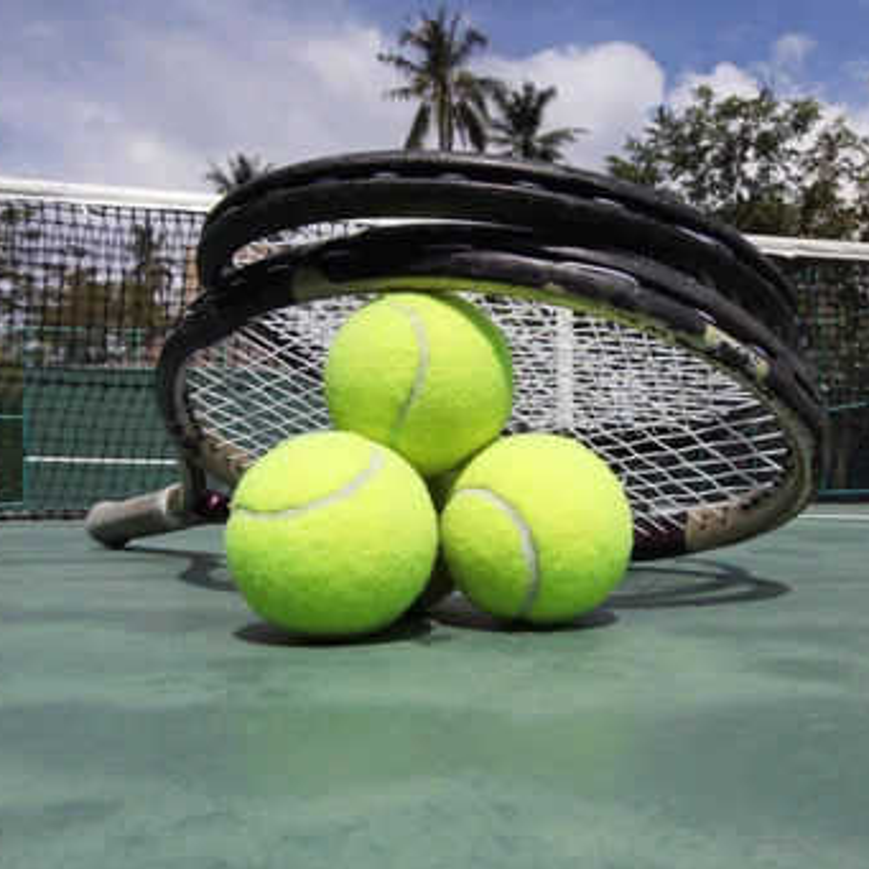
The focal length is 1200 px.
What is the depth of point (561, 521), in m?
0.43
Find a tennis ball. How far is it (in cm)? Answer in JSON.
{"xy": [332, 536], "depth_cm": 40.5}
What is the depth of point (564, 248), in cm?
42.2
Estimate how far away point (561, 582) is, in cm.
43.7
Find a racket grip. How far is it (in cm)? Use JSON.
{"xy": [138, 516], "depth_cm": 73.5}
